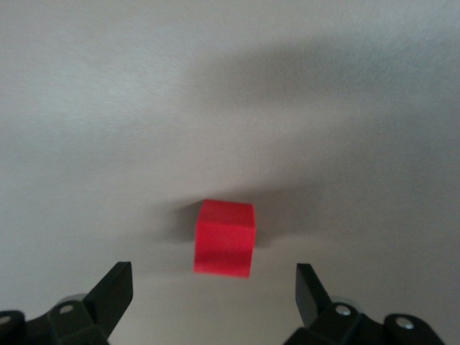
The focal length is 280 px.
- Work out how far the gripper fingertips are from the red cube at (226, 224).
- 3.5 cm.
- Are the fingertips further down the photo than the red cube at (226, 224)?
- Yes.
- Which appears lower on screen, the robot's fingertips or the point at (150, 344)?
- The point at (150, 344).
